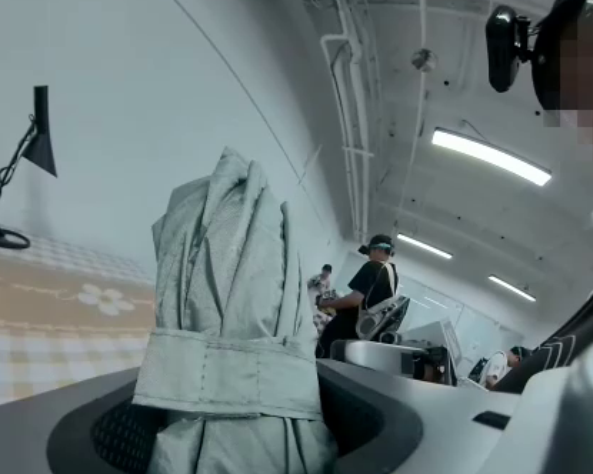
**Question:** Find the real distance, not the image one, between the strap located at 227,373 and the point at 72,119. Answer in a sentence.
**Answer:** They're about 1.172 m apart.

**Question:** Tell me which of the strap located at 227,373 and the point at 423,301 is more distant from the lens. Answer in a sentence.
**Answer:** The point at 423,301 is farther.

**Question:** Is it the case that the point at 406,360 is closer to the camera than the point at 329,60? Reply YES or NO.
**Answer:** YES

